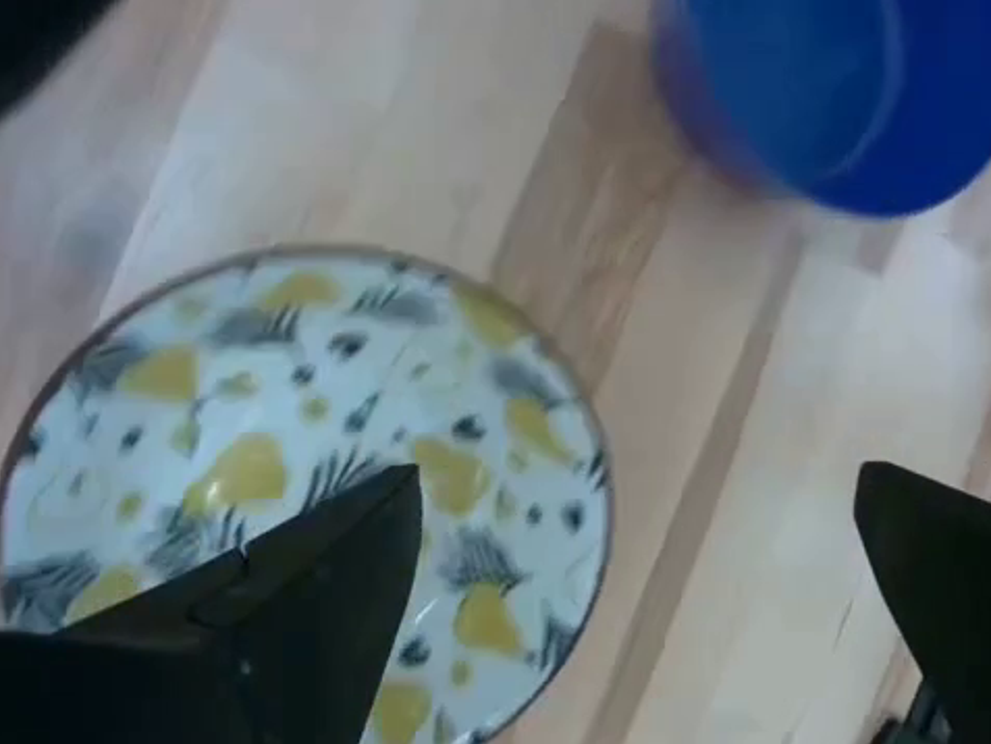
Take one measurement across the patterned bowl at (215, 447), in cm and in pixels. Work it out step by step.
Real span ≈ 12.4 cm
Edges: (48, 385), (601, 574)
Apparent span = sqrt((601 - 48)^2 + (574 - 385)^2) = 584 px
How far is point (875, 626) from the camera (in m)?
0.271
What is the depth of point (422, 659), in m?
0.168
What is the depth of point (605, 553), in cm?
16.4
